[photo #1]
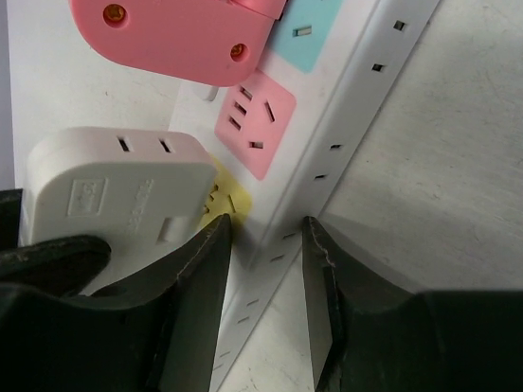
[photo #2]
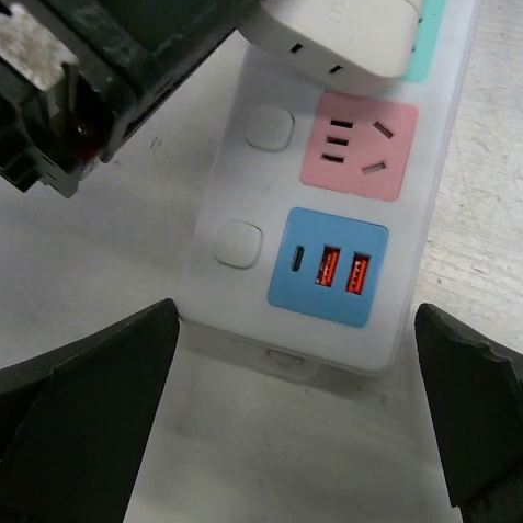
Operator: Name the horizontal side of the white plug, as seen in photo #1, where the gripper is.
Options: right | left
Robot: right
